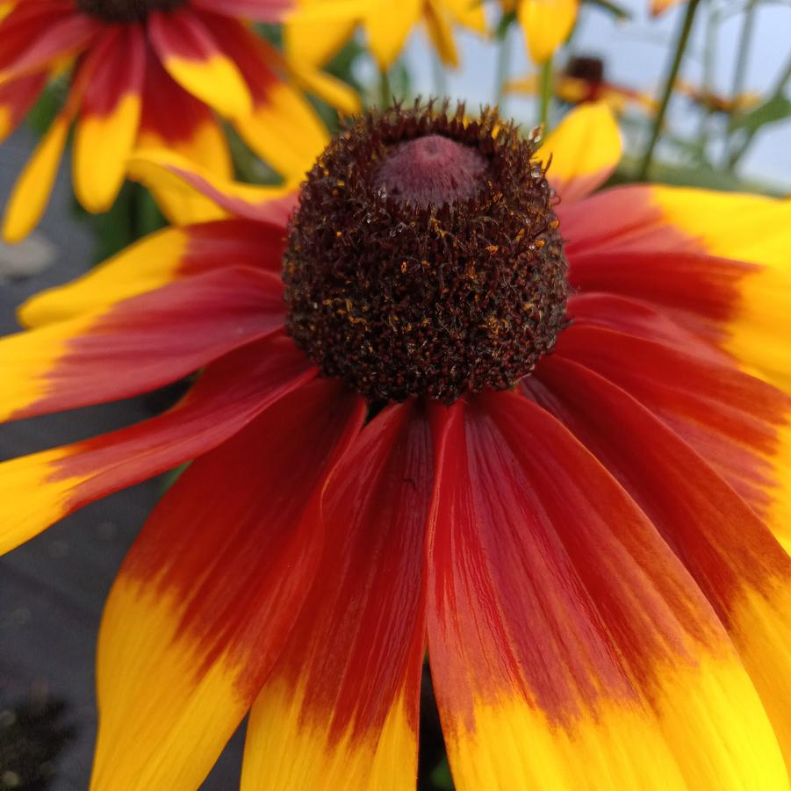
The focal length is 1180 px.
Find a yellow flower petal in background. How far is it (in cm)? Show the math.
Pixel: (110, 117)
Edge pixels: (90, 210), (127, 25)
Size in the image = √((127 − 90)² + (210 − 25)²) = 189 px
Actual size ≈ 3.0 cm
Distance from the camera = focal length × actual size / size in the image = 1180 × 3.0 / 189 = 18.7 cm
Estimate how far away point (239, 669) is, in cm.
12.8
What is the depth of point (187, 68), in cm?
18.3
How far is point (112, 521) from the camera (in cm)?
18.3
